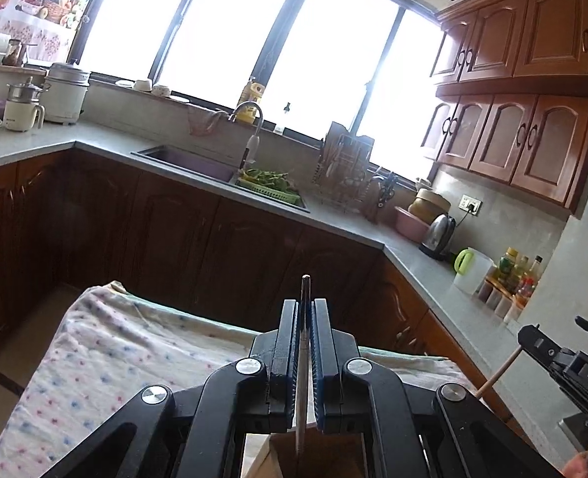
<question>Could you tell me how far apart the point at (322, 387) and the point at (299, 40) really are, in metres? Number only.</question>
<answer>1.979</answer>
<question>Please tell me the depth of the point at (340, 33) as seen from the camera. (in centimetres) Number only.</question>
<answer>160.4</answer>
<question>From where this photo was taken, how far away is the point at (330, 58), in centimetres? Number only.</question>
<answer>165.8</answer>
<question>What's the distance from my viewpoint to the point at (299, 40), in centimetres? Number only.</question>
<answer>160.4</answer>
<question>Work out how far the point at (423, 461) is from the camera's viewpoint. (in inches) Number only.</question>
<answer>1.7</answer>
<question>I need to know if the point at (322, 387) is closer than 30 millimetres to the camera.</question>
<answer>No</answer>
